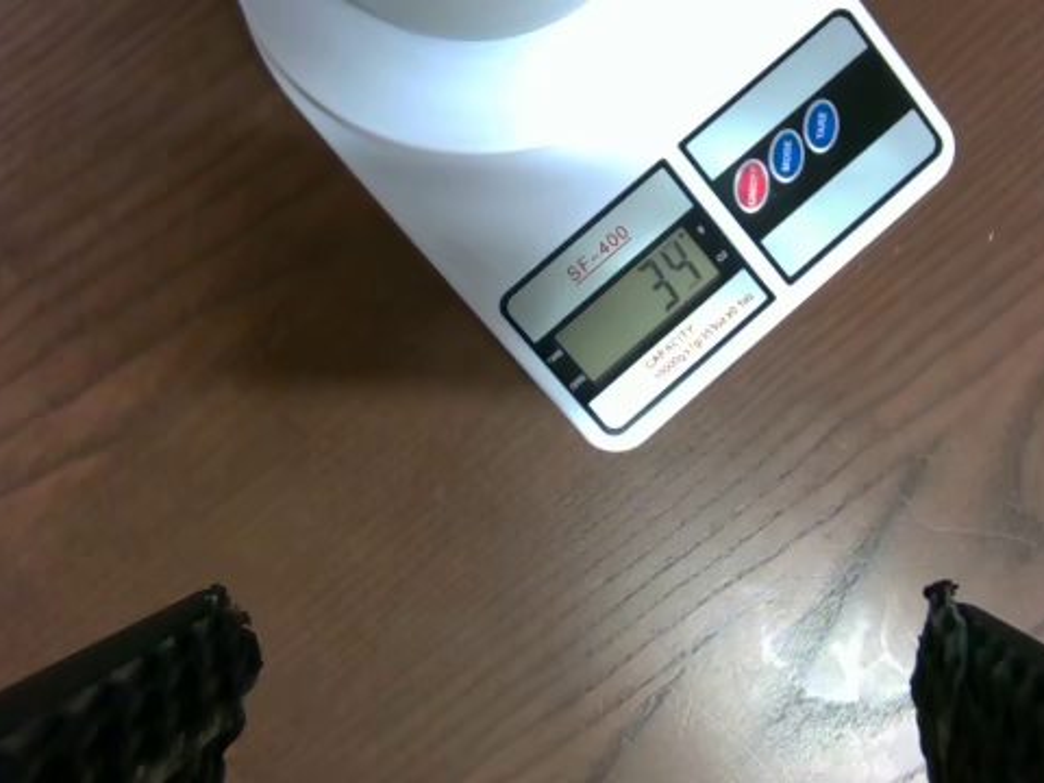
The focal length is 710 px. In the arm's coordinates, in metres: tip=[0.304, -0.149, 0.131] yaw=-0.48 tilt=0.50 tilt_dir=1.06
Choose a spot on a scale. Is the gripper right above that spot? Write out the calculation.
Scale: pixel (640, 159)
Where the gripper would land: (578, 511)
Gap right in the picture ≈ 0.018 m
Gap up in the picture ≈ 0.109 m
Picture right, in the arm's axes = (cos(yaw), sin(yaw)) = (cos(-0.48), sin(-0.48)) = (0.887, -0.462)
Picture up, in the arm's axes = (-sin(yaw), cos(yaw)) = (0.462, 0.887)
Move = gap right * picture right + gap up * picture up = 0.018 * (0.887, -0.462) + 0.109 * (0.462, 0.887) = (0.066, 0.088) m
Target = tip + move = (0.304, -0.149) + (0.066, 0.088) = (0.370, -0.061) m
Distance to move = sqrt(0.066^2 + 0.088^2) = 0.110 m
Lined up (within 0.02 m)? 0.110 >= 0.02, so no
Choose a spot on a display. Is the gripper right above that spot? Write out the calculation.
Display: pixel (644, 296)
Where the gripper would land: (578, 511)
Gap right in the picture ≈ 0.020 m
Gap up in the picture ≈ 0.068 m
Picture right, in the arm's axes = (cos(yaw), sin(yaw)) = (cos(-0.48), sin(-0.48)) = (0.887, -0.462)
Picture up, in the arm's axes = (-sin(yaw), cos(yaw)) = (0.462, 0.887)
Move = gap right * picture right + gap up * picture up = 0.020 * (0.887, -0.462) + 0.068 * (0.462, 0.887) = (0.049, 0.051) m
Target = tip + move = (0.304, -0.149) + (0.049, 0.051) = (0.353, -0.098) m
Distance to move = sqrt(0.049^2 + 0.051^2) = 0.071 m
Lined up (within 0.02 m)? 0.071 >= 0.02, so no
